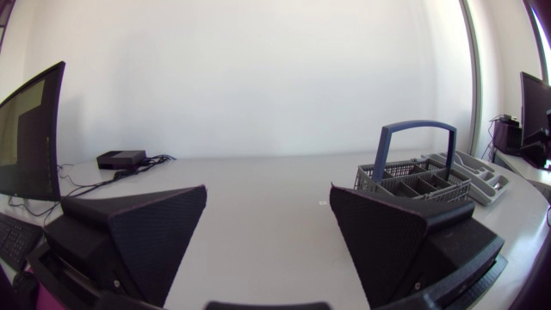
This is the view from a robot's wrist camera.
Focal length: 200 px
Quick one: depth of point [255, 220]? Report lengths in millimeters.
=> 385 millimeters
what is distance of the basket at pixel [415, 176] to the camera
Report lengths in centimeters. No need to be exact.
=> 29 centimeters
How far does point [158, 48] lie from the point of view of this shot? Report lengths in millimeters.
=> 701 millimeters
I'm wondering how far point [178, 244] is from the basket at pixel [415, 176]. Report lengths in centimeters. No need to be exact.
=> 39 centimeters
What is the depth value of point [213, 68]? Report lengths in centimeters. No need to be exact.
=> 73 centimeters
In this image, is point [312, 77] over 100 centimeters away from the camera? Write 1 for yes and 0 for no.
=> 0
